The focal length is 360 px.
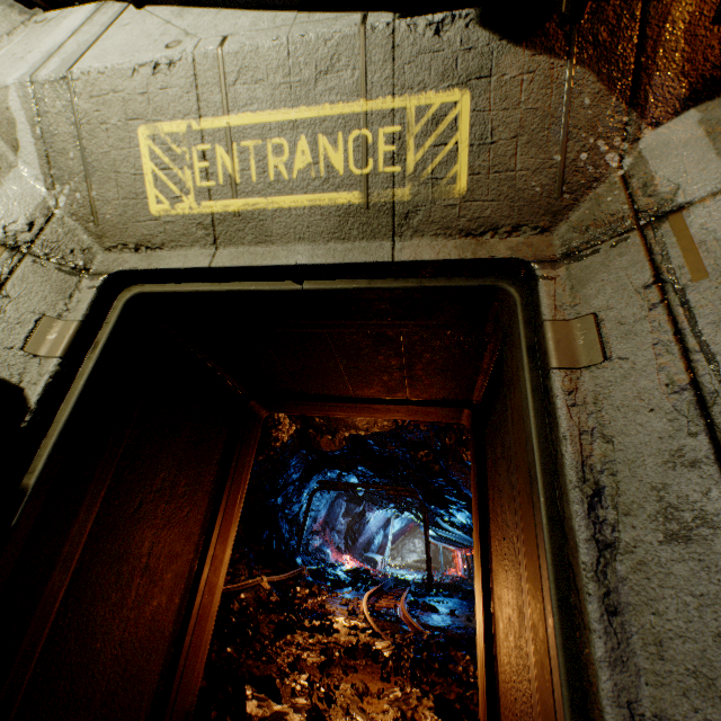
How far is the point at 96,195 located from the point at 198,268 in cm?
66

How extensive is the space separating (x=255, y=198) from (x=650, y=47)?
5.18 ft

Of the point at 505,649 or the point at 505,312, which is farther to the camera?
the point at 505,649

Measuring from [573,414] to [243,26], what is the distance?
2062 mm

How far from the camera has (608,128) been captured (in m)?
1.33

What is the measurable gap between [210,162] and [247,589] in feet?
28.9

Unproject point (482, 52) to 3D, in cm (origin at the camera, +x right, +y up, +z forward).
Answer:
(46, 115, 135)

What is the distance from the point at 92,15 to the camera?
1.99m

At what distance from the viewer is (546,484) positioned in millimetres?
1131

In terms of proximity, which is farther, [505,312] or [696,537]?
[505,312]

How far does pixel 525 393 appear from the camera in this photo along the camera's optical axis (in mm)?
1311

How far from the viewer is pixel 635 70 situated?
128cm

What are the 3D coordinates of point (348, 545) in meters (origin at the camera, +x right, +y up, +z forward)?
(-0.77, -12.00, 23.34)

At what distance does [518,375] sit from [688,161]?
2.87 ft

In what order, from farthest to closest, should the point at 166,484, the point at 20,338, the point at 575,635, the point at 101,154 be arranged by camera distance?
the point at 166,484 > the point at 101,154 > the point at 20,338 > the point at 575,635

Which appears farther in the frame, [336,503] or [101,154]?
[336,503]

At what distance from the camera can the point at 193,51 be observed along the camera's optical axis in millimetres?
1539

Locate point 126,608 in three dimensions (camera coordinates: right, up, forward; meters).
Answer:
(-1.26, -1.34, 1.94)

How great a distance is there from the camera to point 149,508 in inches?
81.9

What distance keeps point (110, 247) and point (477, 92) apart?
183 cm

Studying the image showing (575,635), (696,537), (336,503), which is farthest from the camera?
(336,503)

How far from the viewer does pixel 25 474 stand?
143cm

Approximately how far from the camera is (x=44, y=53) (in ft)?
5.97
